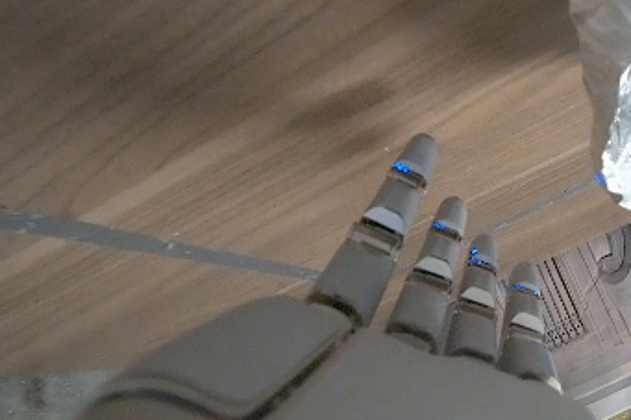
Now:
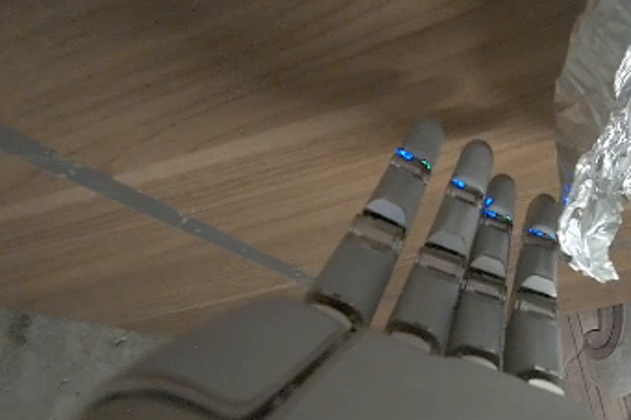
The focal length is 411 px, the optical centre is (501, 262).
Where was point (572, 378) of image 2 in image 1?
[593, 307]
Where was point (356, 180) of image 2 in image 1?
[342, 160]
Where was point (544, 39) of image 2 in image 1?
out of view
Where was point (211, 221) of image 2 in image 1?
[199, 240]
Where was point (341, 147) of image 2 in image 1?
[319, 127]
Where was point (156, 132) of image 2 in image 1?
[110, 158]
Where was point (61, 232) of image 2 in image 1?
[44, 289]
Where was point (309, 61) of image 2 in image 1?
[262, 33]
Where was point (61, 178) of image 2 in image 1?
[23, 233]
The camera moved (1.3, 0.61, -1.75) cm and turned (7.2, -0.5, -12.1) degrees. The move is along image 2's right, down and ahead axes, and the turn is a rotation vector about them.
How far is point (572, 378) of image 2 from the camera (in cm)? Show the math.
In image 1: (593, 307)
Lens distortion: small, but non-square pixels can throw off triangulation
Depth by eye ~ 65.2 cm
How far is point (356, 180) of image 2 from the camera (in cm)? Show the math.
In image 1: (342, 160)
Lens distortion: small, but non-square pixels can throw off triangulation
Depth by eye ~ 24.9 cm
